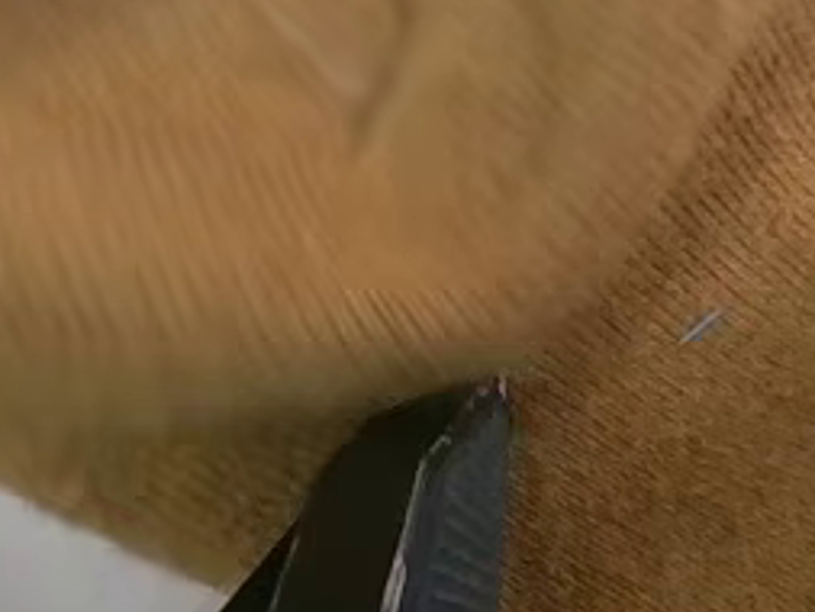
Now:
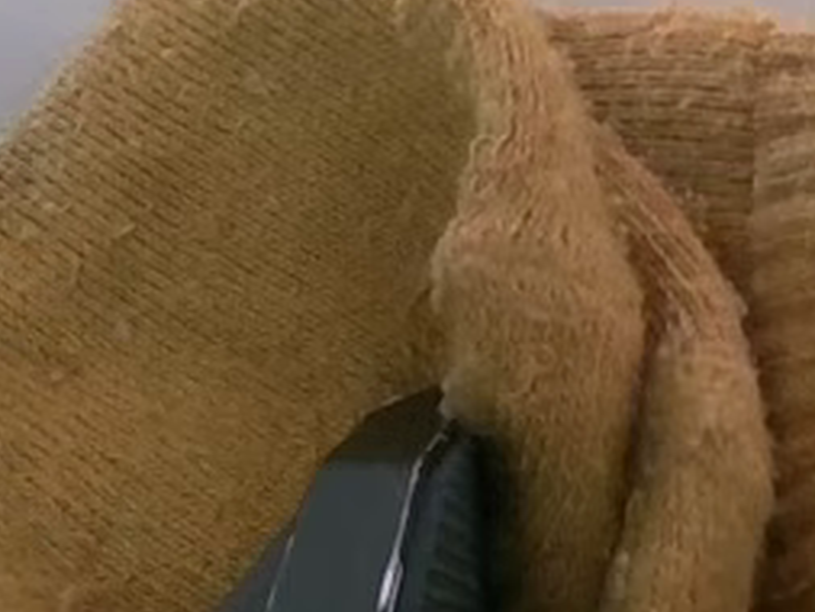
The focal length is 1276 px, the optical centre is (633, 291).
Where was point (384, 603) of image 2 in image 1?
on the gripper
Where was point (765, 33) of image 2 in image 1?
moved
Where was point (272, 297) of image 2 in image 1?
out of view
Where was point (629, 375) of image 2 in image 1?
moved
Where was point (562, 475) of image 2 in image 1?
moved
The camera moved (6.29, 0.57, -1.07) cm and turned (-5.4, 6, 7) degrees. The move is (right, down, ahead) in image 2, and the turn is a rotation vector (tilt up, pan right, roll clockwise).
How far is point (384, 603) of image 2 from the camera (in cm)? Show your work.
In image 1: it moves with the camera, so can't triangulate
Depth by eye ~ 6.5 cm
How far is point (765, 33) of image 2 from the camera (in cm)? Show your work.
In image 1: it moved, so can't triangulate
Depth by eye ~ 9.9 cm
